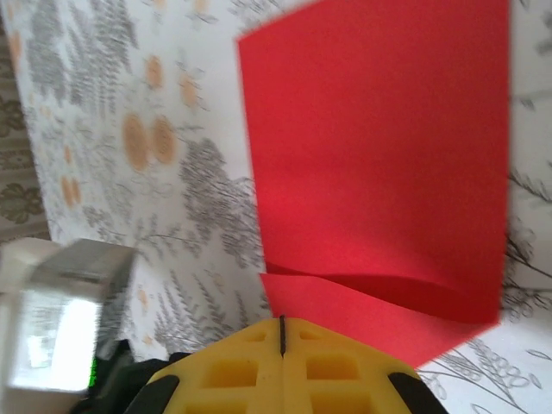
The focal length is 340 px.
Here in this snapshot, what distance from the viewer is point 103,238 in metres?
0.326

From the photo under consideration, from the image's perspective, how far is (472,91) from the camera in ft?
0.282

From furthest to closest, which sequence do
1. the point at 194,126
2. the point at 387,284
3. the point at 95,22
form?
the point at 95,22 > the point at 194,126 > the point at 387,284

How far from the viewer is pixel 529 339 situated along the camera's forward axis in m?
0.088

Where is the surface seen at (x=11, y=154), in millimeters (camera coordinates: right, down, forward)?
(-432, -84, 539)

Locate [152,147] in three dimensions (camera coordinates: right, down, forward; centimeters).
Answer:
(-8.2, -3.8, 21.8)

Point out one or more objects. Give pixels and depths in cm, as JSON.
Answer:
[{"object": "paper", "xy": [379, 155], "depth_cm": 10.7}, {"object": "blurred metal block", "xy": [68, 319], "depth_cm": 10.8}]

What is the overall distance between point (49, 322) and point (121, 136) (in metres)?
0.173

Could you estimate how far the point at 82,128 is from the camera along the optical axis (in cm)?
30.7

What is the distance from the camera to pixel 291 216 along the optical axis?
0.140 metres

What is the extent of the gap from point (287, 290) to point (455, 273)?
0.073 meters

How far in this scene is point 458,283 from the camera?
0.317 ft

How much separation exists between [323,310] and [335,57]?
0.095 metres

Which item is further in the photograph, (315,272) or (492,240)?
(315,272)

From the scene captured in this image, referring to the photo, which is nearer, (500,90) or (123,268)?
(500,90)

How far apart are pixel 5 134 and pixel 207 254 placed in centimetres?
53.8

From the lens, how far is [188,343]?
238 mm

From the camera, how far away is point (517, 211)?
3.33 inches
